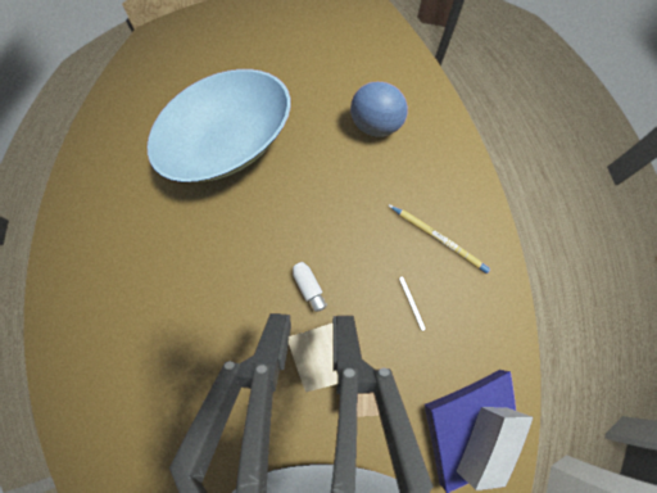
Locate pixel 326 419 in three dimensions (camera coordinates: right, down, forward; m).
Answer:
(-0.002, 0.162, 0.208)

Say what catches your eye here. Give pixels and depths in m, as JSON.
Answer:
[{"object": "ball", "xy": [379, 109], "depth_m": 0.243}, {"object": "pen", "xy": [442, 239], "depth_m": 0.252}, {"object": "box", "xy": [461, 420], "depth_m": 0.185}, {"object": "bowl", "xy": [218, 126], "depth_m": 0.301}, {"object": "plug", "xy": [309, 286], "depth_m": 0.229}, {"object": "block", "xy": [494, 447], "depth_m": 0.140}]

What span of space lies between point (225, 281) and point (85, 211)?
0.929ft

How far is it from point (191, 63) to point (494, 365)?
660mm

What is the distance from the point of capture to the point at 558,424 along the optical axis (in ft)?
2.412

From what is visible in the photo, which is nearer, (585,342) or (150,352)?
(150,352)

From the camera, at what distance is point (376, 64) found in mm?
347

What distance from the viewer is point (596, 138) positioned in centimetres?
131.5

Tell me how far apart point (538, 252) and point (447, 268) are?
1.190 meters

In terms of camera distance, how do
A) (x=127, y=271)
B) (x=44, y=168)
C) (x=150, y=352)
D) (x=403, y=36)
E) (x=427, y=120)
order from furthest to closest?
(x=44, y=168) → (x=403, y=36) → (x=427, y=120) → (x=127, y=271) → (x=150, y=352)

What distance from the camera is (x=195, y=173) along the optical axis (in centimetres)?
26.6

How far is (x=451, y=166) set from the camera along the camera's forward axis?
288 mm

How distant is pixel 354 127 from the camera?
302 millimetres

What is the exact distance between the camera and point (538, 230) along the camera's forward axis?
103.9cm

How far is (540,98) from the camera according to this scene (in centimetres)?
138.4

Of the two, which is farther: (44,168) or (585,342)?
(44,168)

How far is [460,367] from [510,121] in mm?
1734

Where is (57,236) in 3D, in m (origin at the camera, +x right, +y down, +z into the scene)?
(-0.445, -0.016, 0.261)
